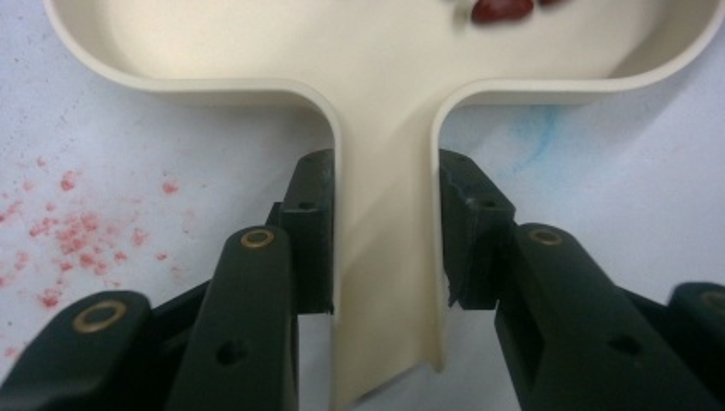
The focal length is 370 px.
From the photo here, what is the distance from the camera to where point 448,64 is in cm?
10.6

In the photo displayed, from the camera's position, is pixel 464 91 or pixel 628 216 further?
pixel 628 216

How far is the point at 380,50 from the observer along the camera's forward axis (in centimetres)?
10.7

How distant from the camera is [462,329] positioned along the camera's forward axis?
4.08 inches

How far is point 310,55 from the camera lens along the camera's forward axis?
0.107 metres

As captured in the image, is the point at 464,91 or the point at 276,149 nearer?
the point at 464,91

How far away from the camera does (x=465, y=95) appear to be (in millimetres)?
89

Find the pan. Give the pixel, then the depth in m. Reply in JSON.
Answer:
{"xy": [257, 43], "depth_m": 0.108}

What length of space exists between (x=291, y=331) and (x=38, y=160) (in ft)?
0.376

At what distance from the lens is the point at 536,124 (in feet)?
0.370

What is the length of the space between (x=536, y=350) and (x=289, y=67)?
3.68 inches

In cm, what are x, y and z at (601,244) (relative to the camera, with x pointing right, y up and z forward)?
(7.1, -1.1, 11.1)

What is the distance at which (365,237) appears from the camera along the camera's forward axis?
0.101 metres

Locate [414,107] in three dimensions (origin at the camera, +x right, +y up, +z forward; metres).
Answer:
(0.015, 0.028, 0.105)

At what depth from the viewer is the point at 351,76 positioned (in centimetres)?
10.7

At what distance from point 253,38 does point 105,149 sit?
59mm
